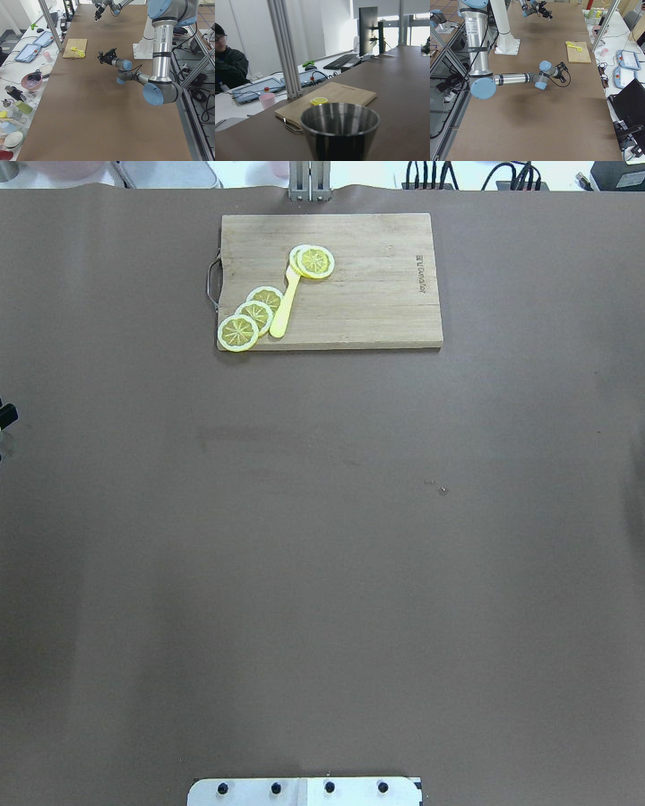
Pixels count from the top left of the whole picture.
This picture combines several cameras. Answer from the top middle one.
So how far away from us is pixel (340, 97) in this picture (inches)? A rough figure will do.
26 in

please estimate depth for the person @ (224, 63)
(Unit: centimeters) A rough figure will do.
135 cm

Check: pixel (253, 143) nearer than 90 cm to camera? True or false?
True

